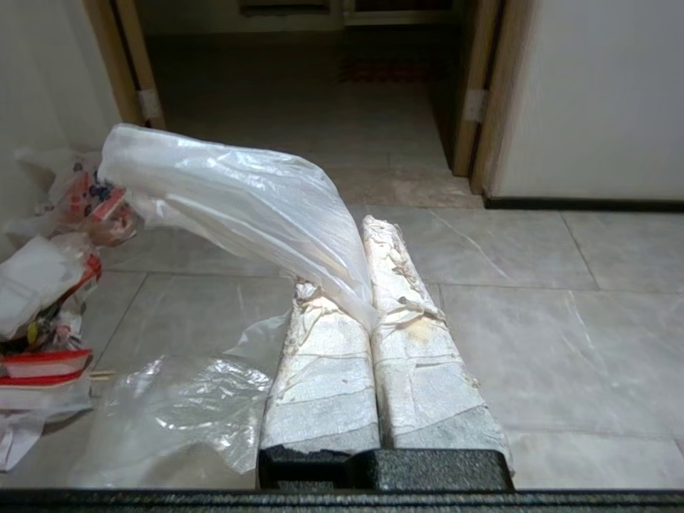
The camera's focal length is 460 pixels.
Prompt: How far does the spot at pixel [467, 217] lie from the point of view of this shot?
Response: 146.9 cm, roughly.

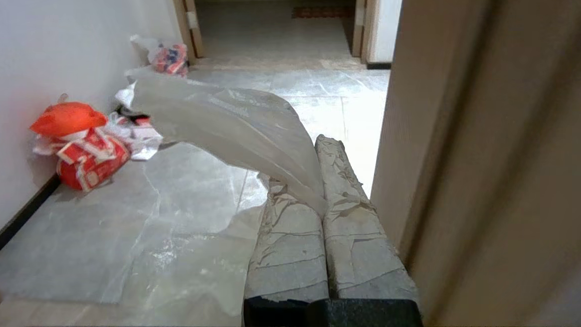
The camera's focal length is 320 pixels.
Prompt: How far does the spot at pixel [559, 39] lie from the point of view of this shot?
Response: 15.5 cm, roughly.

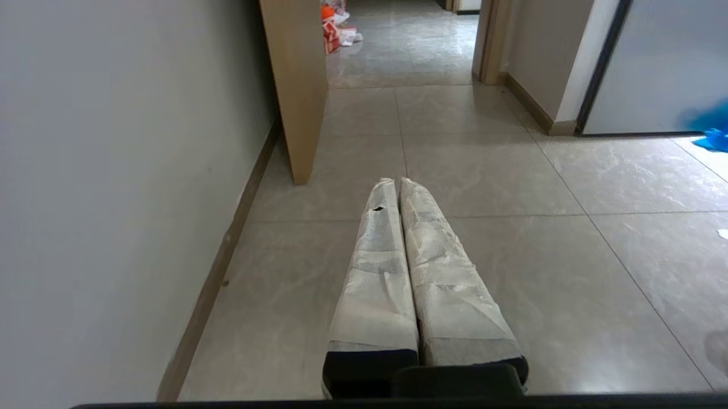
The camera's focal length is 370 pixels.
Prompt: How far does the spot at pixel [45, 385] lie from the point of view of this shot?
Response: 50.4 cm, roughly.

